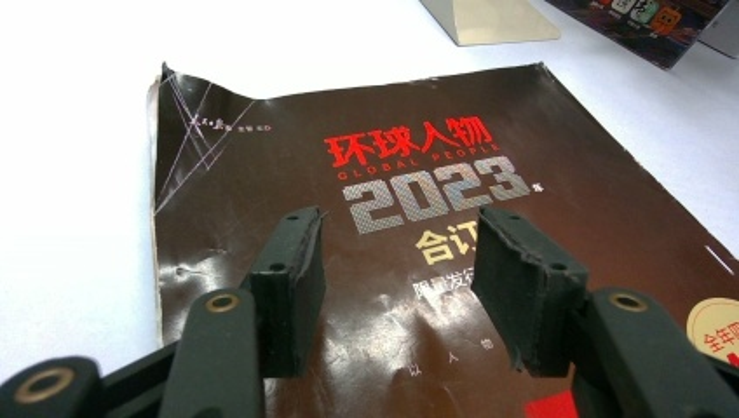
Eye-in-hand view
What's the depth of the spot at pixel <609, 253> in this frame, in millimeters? Around 149 mm.
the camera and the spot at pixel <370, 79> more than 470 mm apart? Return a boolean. false
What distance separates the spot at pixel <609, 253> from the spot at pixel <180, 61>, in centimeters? I'd say 22.2 cm.
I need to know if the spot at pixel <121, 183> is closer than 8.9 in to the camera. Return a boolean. true
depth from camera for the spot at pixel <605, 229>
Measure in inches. The camera is 6.2 in from the spot at pixel <605, 229>.
